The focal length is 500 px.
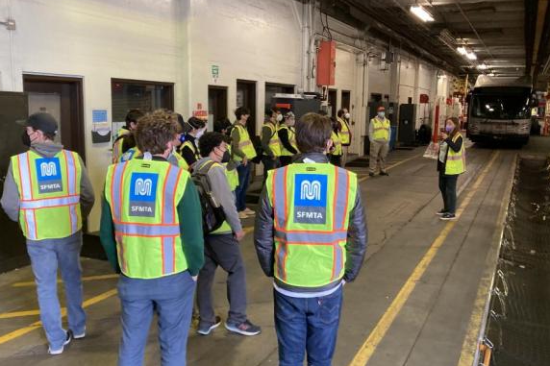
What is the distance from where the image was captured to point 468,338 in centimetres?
418

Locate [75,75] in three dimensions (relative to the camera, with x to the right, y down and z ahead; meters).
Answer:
(-2.73, -1.48, 6.88)

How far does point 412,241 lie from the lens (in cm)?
712

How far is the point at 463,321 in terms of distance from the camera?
4534mm

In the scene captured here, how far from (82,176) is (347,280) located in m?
2.34

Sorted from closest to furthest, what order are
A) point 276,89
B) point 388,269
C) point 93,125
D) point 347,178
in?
point 347,178, point 388,269, point 93,125, point 276,89

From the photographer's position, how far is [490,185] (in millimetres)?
11976

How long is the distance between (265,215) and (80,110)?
521cm

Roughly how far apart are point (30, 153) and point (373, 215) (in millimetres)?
6129

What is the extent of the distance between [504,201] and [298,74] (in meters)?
6.13

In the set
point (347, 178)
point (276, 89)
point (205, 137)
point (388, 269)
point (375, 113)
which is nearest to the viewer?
point (347, 178)

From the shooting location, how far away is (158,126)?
9.12 ft

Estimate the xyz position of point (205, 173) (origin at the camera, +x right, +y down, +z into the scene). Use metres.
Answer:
(-0.51, -0.07, 3.67)

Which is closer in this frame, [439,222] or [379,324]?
[379,324]

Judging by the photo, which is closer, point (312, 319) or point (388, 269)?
point (312, 319)

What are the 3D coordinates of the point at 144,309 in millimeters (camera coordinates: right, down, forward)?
(-726, 708, 2798)

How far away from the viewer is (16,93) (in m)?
5.71

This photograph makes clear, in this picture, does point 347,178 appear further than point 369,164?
No

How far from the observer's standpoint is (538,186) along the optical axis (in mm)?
14655

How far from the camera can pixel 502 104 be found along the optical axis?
21.0 meters

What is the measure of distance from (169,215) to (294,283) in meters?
0.78

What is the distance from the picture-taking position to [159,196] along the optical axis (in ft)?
8.88

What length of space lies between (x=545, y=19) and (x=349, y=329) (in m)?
14.6
